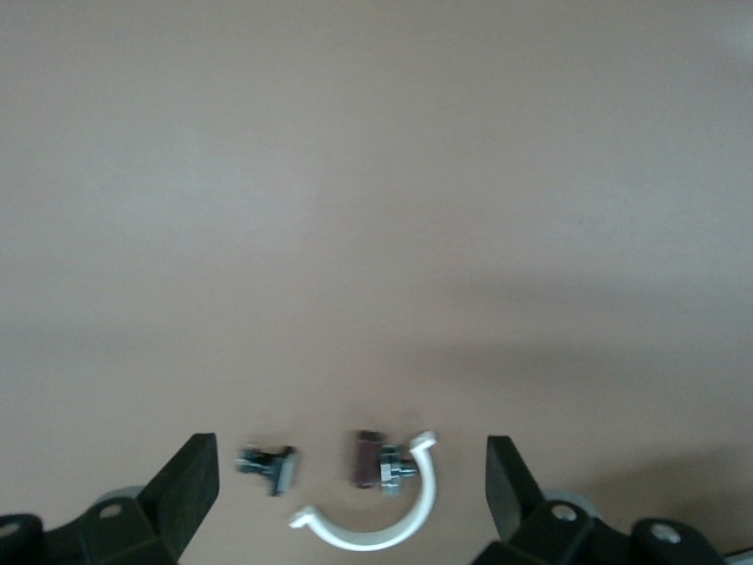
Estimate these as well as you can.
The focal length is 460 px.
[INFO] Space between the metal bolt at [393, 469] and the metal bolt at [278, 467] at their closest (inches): 3.9
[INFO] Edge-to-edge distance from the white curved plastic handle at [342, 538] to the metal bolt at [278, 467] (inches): 1.1
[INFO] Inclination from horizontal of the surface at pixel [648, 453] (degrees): 0
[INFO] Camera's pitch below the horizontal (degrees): 84
